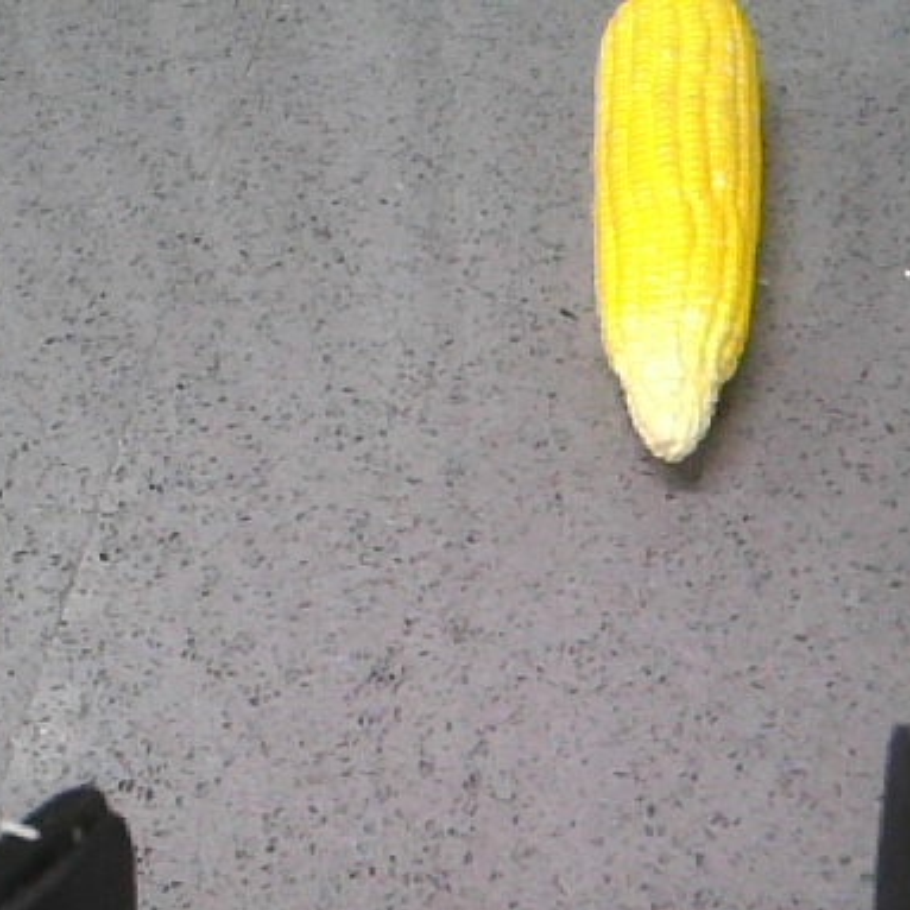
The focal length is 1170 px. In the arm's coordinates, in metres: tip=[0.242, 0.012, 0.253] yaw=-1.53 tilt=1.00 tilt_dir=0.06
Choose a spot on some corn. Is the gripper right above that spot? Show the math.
Corn: at (675, 89)
Spot straight below the gripper: below the picture
Offset right in the picture ~ 0.049 m
Offset up in the picture ~ 0.272 m
Picture right, in the arm's axes = (cos(yaw), sin(yaw)) = (cos(-1.53), sin(-1.53)) = (0.041, -0.999)
Picture up, in the arm's axes = (-sin(yaw), cos(yaw)) = (0.999, 0.041)
Move = offset right * picture right + offset up * picture up = 0.049 * (0.041, -0.999) + 0.272 * (0.999, 0.041) = (0.274, -0.038) m
New position = tip + move = (0.242, 0.012) + (0.274, -0.038) = (0.516, -0.026) m
Distance to move = sqrt(0.274**2 + (-0.038)**2) = 0.277 m
Lined up (within 0.02 m)? 0.277 >= 0.02, so no
